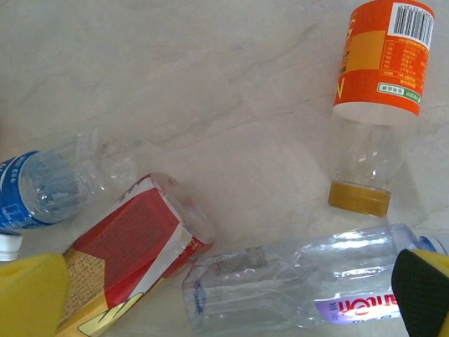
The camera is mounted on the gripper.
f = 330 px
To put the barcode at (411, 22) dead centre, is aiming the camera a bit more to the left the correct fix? no
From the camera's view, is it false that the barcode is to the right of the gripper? no
